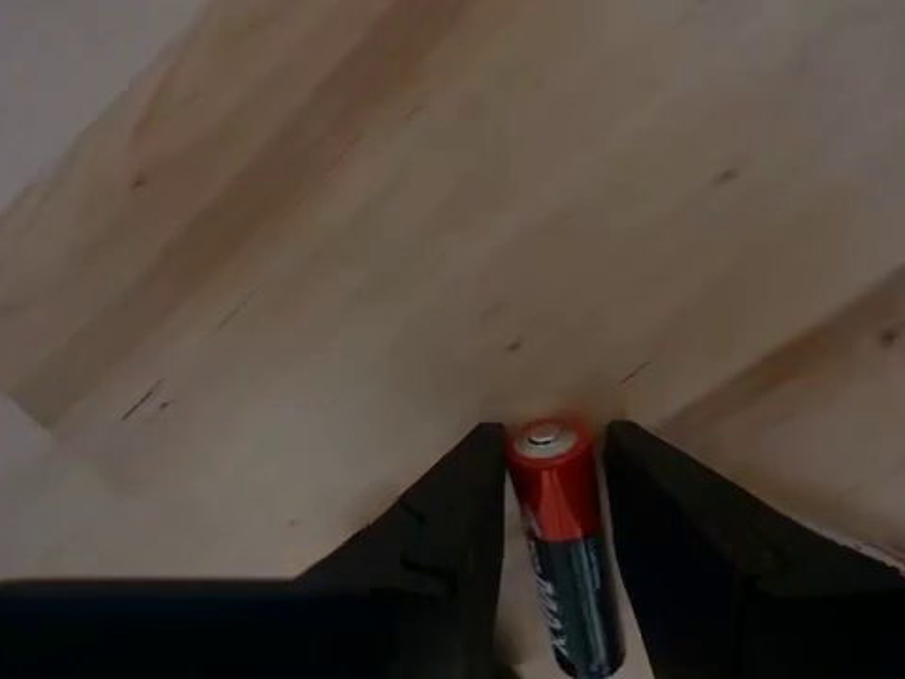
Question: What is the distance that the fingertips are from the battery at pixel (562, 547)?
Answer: 18 mm

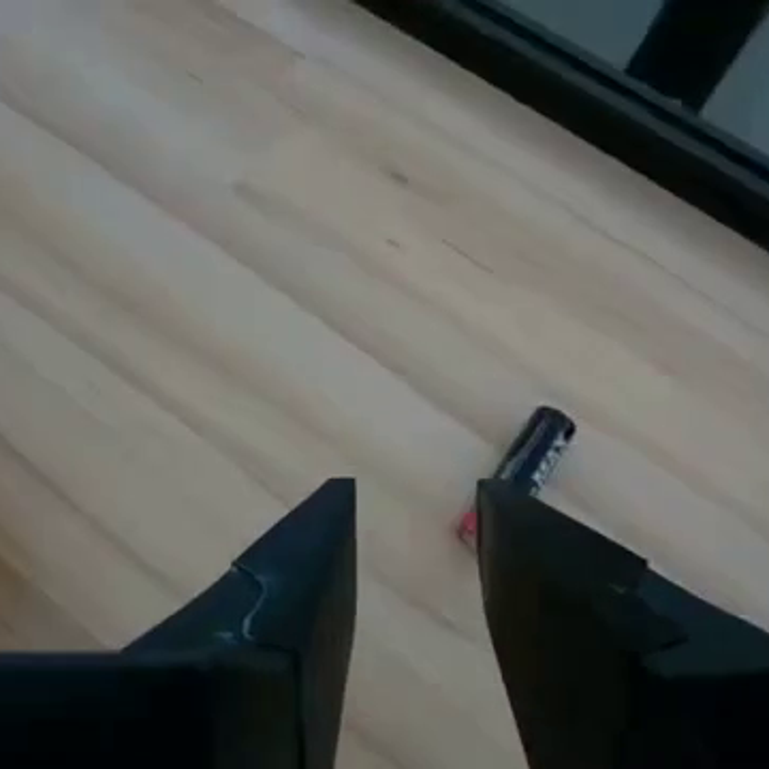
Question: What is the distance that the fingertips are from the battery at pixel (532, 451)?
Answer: 108 mm

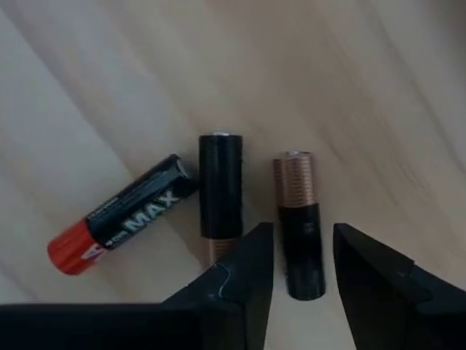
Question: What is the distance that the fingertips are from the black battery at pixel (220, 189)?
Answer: 32 mm

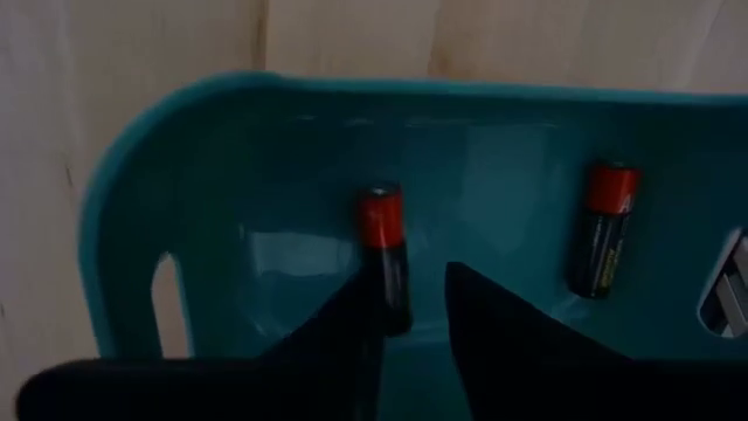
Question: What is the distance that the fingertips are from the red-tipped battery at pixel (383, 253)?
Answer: 12 mm

